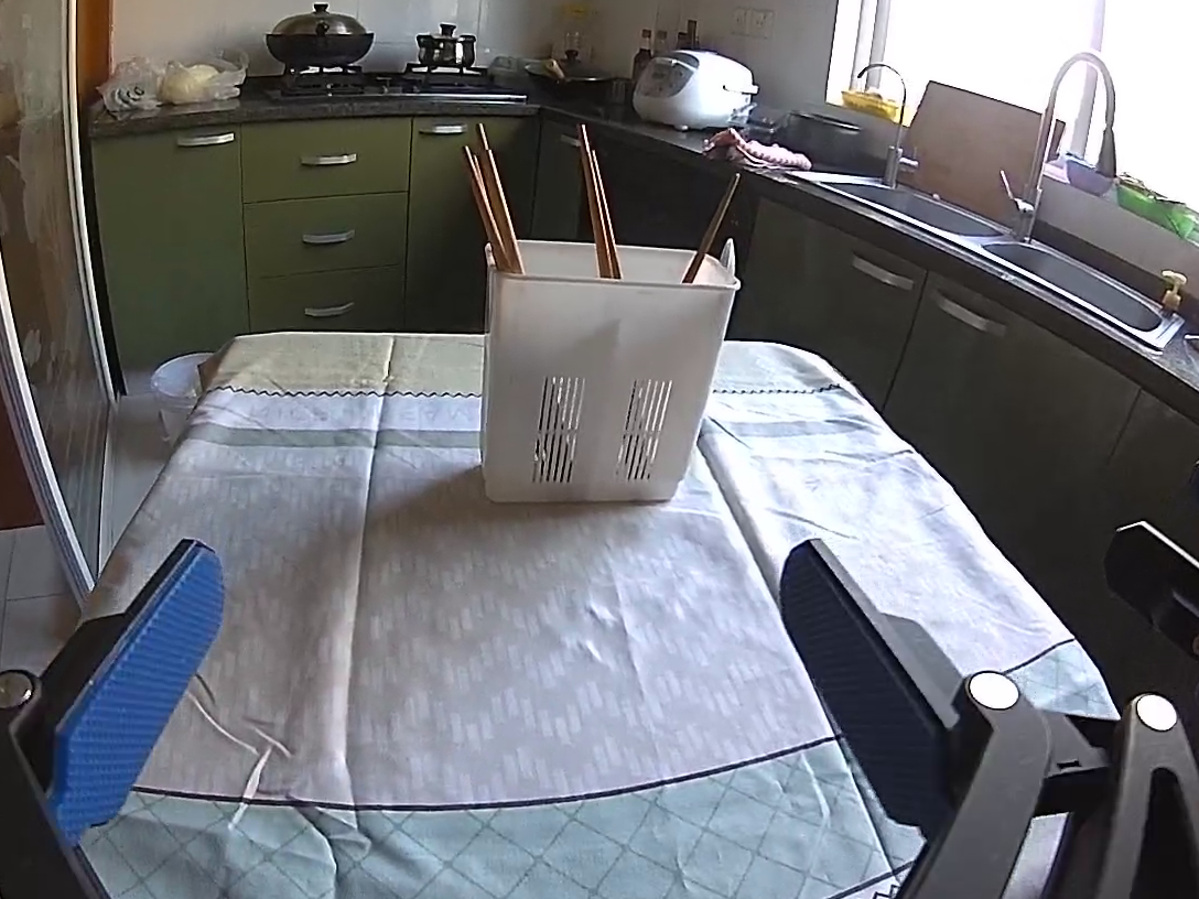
The white plastic holder at pixel (601,371) is approximately 13.7cm in width.
The camera sees the white plastic holder at pixel (601,371) at a depth of 38.8cm.
